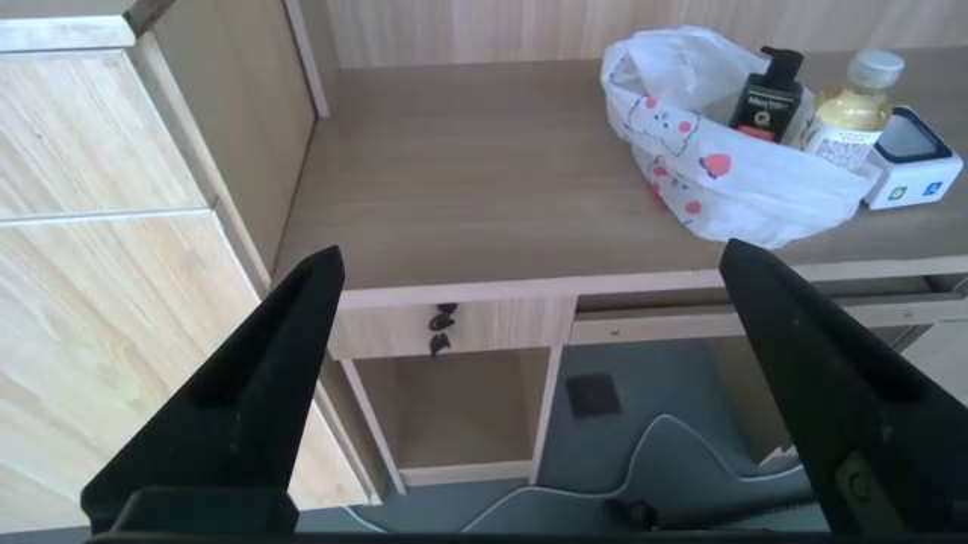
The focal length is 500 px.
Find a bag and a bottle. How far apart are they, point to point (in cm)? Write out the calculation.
Bag: pixel (747, 189), depth: about 49.7 cm
Bottle: pixel (841, 133), depth: about 47.5 cm
Gap across the image: about 9.4 cm
Depth gap = 49.7 - 47.5 = 2.2 cm
Straight-line distance = sqrt(gap across the image^2 + depth gap^2) = sqrt(9.4^2 + 2.2^2) = 9.7 cm
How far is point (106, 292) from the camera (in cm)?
46.1
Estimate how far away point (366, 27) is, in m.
0.731
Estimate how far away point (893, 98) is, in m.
0.728
